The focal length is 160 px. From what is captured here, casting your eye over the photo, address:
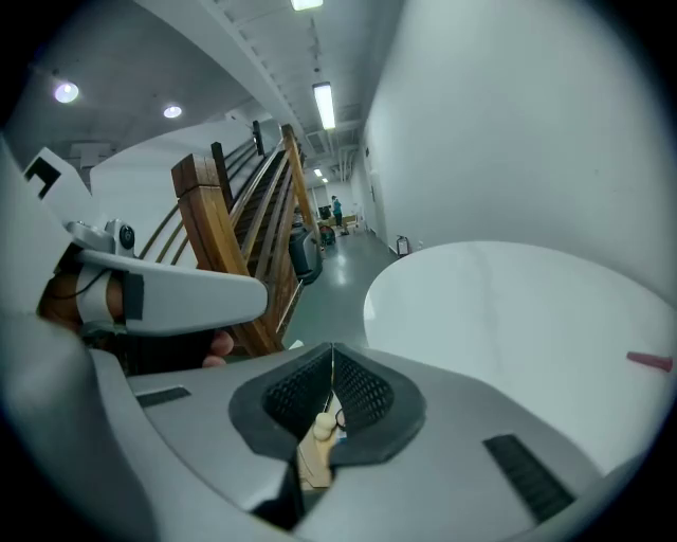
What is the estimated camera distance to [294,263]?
205.2 centimetres

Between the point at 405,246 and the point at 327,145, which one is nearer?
the point at 405,246

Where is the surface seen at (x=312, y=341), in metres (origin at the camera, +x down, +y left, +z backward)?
(0.616, 0.209, -1.296)

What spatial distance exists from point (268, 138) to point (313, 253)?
4467mm

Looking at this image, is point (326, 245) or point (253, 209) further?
point (326, 245)

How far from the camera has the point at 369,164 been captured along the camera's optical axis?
2696 millimetres

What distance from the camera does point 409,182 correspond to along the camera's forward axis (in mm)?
1284

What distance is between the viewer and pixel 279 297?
1.47 m

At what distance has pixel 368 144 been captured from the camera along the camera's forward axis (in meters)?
2.34

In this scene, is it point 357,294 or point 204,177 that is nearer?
point 204,177

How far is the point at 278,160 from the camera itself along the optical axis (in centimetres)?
173.7

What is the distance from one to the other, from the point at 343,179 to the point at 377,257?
289.8 cm

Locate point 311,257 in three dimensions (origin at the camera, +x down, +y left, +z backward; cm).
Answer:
(-16.5, 35.3, -219.9)

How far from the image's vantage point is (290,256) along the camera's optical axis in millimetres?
2029

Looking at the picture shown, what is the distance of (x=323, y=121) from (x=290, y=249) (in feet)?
6.68

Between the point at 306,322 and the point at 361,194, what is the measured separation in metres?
3.65

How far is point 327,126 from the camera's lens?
208.7 centimetres
